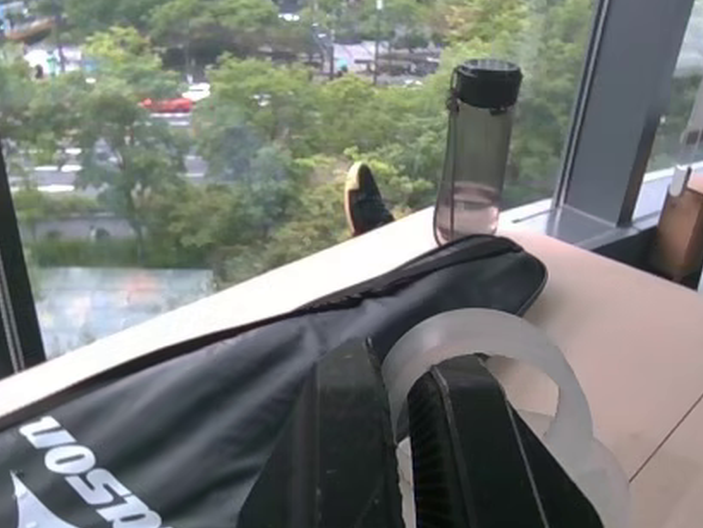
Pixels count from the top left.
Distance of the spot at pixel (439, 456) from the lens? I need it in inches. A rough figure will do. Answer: 3 in
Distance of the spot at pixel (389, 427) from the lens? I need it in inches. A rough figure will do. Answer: 3 in
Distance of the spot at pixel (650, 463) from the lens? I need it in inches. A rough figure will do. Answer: 17 in
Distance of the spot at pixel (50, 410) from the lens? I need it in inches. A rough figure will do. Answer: 14 in
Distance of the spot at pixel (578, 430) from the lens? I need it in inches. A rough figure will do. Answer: 4 in
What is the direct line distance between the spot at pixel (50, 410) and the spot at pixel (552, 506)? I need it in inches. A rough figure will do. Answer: 14 in
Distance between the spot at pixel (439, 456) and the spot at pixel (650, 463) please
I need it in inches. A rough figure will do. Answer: 17 in
